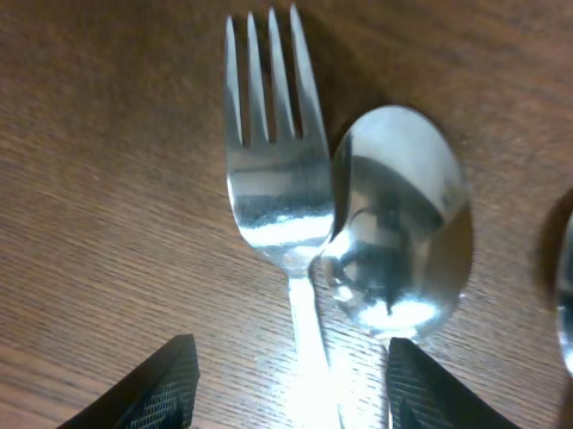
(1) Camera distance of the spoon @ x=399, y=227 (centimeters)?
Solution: 10.7 centimeters
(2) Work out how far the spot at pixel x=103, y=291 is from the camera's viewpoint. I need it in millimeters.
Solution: 131 millimeters
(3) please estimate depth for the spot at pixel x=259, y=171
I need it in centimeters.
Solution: 10.5 centimeters
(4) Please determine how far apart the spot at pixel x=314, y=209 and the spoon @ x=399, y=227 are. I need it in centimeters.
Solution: 2.4 centimeters
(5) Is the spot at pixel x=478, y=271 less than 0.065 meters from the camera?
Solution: nope
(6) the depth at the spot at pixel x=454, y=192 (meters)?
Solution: 0.108 meters
